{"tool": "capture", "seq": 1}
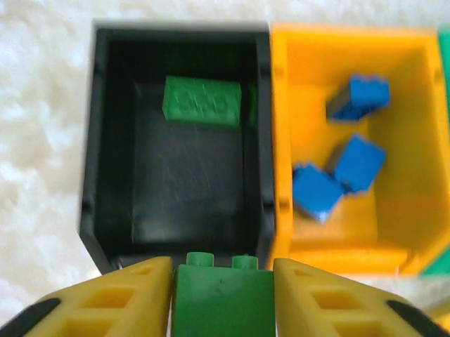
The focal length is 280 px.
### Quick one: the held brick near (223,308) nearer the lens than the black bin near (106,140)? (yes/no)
Yes.

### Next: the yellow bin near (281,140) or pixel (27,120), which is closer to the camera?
The yellow bin near (281,140) is nearer the lens.

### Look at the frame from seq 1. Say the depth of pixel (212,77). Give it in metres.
Roughly 0.238 m.

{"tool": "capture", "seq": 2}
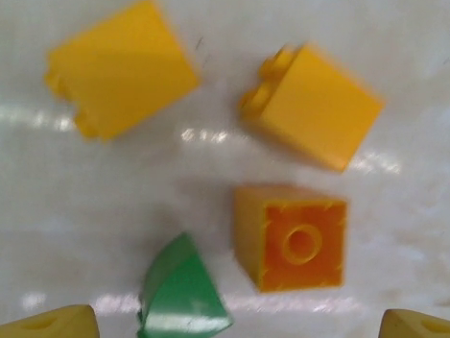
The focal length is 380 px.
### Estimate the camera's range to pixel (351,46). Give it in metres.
It's 0.169 m away.

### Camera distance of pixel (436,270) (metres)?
I'd say 0.189 m.

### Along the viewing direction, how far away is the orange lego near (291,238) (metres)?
Roughly 0.134 m.

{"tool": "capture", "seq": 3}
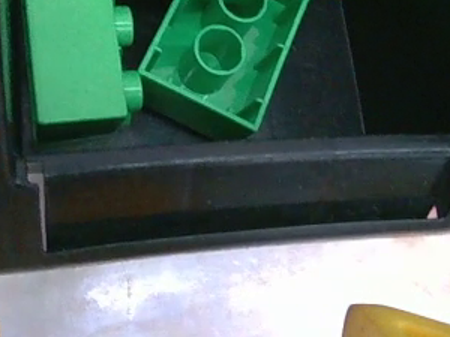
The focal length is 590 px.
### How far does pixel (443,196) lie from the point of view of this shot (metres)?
Roughly 0.141 m.

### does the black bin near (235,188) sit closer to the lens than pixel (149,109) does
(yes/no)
Yes.

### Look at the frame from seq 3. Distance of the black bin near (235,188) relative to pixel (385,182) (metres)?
Roughly 0.035 m.

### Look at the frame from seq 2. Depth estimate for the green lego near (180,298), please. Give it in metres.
About 0.136 m.

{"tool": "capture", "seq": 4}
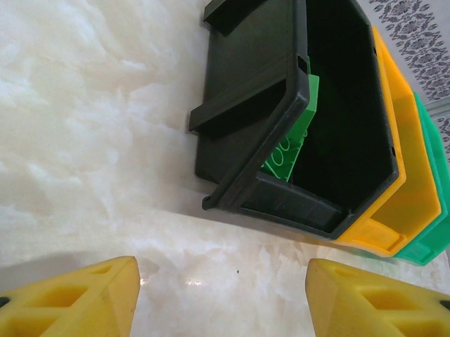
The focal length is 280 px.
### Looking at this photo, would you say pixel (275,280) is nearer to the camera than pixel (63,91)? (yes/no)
No.

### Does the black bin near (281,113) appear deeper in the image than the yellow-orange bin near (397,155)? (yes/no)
No.

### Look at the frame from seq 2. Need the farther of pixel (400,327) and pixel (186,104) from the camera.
The farther one is pixel (186,104).

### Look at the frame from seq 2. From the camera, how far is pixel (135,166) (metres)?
I'd say 0.154 m.

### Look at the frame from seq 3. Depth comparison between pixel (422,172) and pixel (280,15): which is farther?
Pixel (280,15) is further away.

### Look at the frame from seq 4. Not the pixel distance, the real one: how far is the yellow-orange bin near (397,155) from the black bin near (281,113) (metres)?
I get 0.124 m.

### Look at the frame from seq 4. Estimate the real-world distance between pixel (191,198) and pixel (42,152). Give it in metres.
Close to 0.078 m.

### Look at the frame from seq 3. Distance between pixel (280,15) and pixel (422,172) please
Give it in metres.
My estimate is 0.056 m.

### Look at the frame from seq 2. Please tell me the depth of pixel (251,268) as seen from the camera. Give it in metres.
I'd say 0.135 m.

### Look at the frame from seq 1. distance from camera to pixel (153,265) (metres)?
I'd say 0.083 m.

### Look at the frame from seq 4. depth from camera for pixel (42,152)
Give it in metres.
Approximately 0.113 m.

